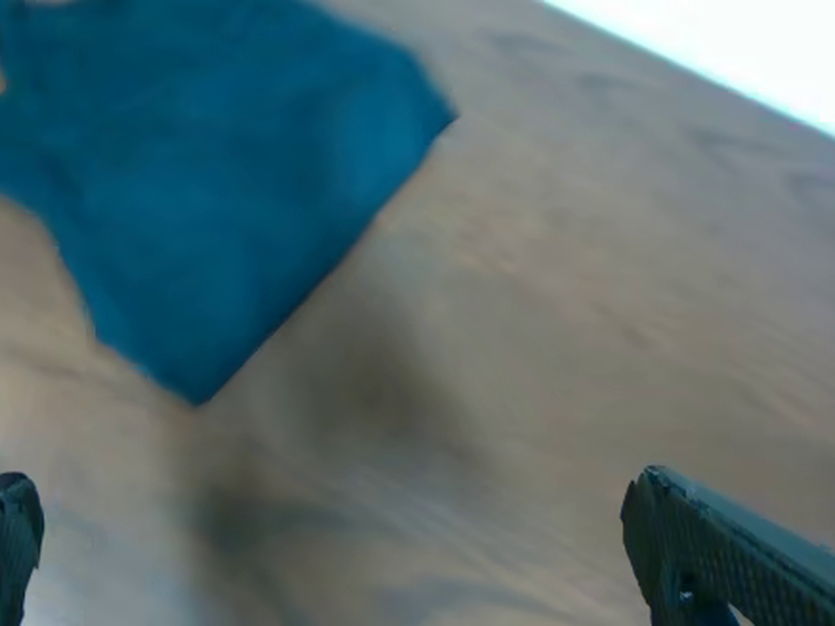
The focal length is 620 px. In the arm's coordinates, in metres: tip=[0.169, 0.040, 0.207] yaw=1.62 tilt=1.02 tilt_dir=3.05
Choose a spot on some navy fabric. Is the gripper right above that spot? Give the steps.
Navy fabric: pixel (209, 126)
Spot straight below the gripper: (216, 607)
Gap right in the image ≈ -0.034 m
Gap up in the image ≈ 0.262 m
Image right, in the arm's axes = (cos(yaw), sin(yaw)) = (cos(1.62), sin(1.62)) = (-0.049, 0.999)
Image up, in the arm's axes = (-sin(yaw), cos(yaw)) = (-0.999, -0.049)
Move = gap right × image right + gap up × image up = -0.034 × (-0.049, 0.999) + 0.262 × (-0.999, -0.049) = (-0.260, -0.047) m
New position = tip + move = (0.169, 0.040) + (-0.260, -0.047) = (-0.091, -0.007) m
Length of the move = √((-0.260)² + (-0.047)²) = 0.264 m
Lined up (within 0.02 m)? 0.264 ≥ 0.02, so no
